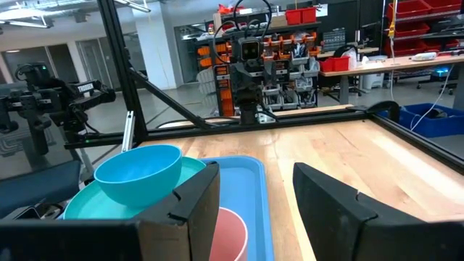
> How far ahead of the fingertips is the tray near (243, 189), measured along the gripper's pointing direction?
Approx. 27.8 cm.
